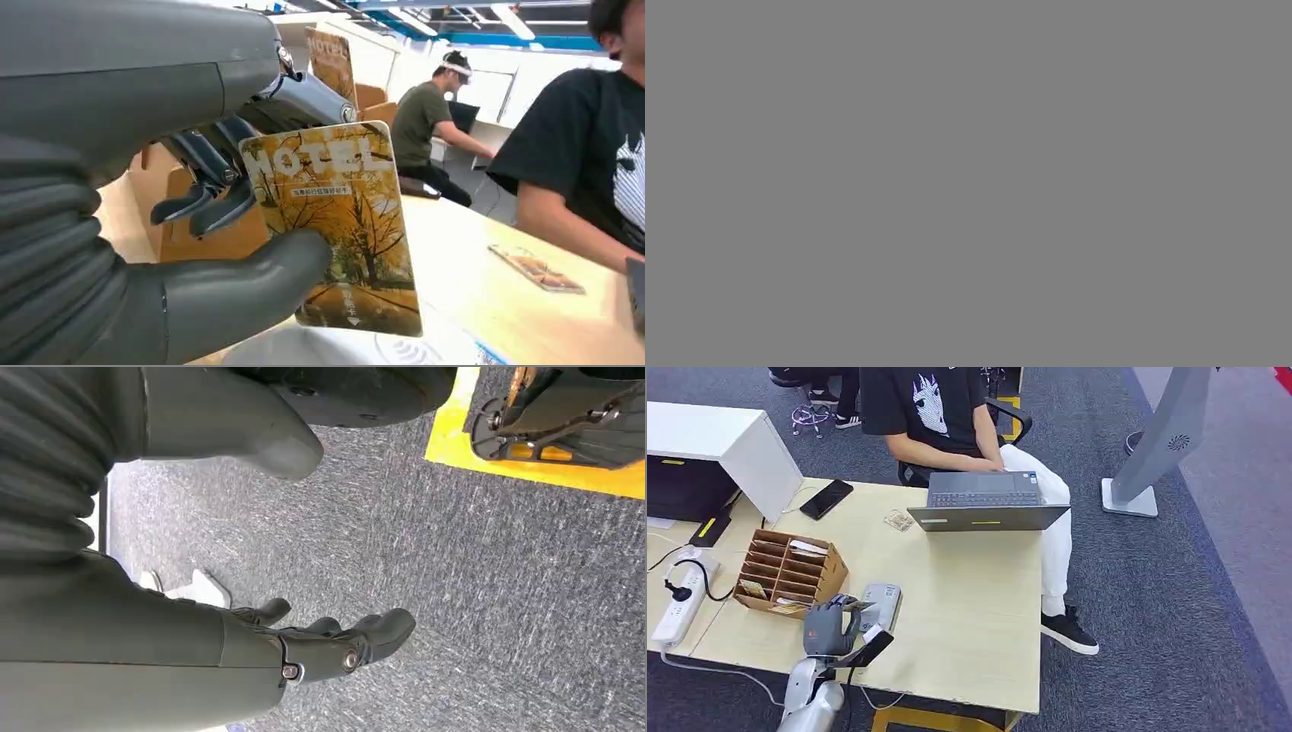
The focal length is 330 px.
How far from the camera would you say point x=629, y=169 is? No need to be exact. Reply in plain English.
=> The estimated depth of point x=629, y=169 from the camera is 51cm.
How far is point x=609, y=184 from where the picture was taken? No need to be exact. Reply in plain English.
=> Point x=609, y=184 has a depth from the camera of 53cm.
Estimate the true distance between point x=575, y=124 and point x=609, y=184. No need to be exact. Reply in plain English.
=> Taking depth into account, point x=575, y=124 and point x=609, y=184 are 11cm apart.
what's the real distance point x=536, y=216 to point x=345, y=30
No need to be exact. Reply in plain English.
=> The actual distance between point x=536, y=216 and point x=345, y=30 is close to 46cm.
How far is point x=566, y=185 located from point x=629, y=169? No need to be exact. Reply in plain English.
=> In the real scene, point x=566, y=185 and point x=629, y=169 are separated by 9cm, point to point.
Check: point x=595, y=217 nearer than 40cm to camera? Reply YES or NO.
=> NO
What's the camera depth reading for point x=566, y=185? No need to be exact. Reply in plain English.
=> Relative to the camera, point x=566, y=185 sits at a depth of 56cm.
